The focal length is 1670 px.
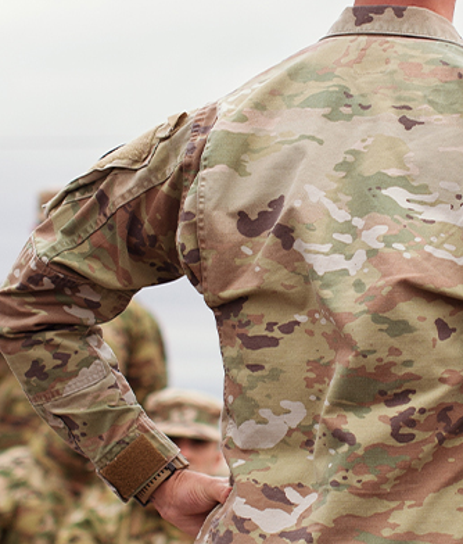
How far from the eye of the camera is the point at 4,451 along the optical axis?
22.0 feet

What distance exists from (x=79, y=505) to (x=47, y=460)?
461mm

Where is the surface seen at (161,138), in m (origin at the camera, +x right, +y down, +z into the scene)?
(-0.10, -0.20, 2.49)

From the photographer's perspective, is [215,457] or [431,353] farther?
[215,457]

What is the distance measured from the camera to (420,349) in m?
2.26

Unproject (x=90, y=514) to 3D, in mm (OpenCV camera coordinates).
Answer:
(-457, 785, 5422)

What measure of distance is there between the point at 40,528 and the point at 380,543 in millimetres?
3971

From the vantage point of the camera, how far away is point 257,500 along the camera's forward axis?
233 centimetres

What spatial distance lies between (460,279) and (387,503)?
1.05 feet

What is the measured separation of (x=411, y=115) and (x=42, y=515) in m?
3.99

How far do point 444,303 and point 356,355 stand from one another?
14 centimetres

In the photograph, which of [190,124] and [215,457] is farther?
[215,457]

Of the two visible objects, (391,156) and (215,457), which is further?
(215,457)

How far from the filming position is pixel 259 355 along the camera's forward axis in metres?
2.36

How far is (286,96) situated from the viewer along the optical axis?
7.96 ft

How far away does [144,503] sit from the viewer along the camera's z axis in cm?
255

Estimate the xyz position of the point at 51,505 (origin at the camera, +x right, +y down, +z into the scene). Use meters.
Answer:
(-0.66, 0.85, 6.11)

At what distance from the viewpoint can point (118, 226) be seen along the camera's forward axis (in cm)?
248

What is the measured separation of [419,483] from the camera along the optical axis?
7.43 feet

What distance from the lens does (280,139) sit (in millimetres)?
2392

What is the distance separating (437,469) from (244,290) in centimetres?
37
